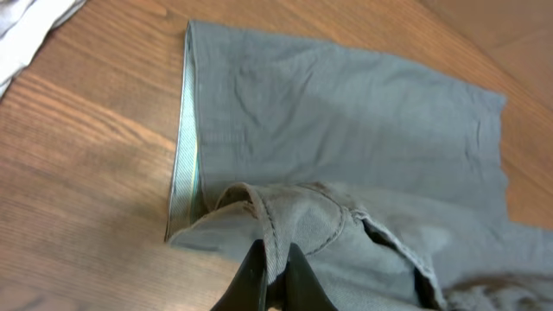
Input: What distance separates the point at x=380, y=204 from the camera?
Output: Approximately 35.1 centimetres
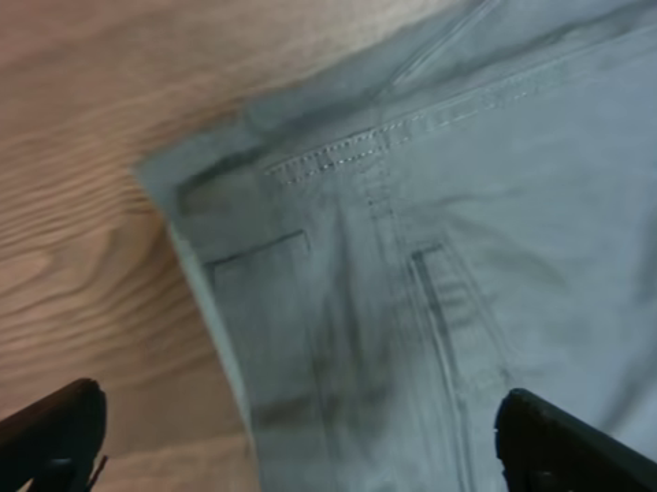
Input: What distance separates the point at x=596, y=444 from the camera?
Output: Approximately 7.0 centimetres
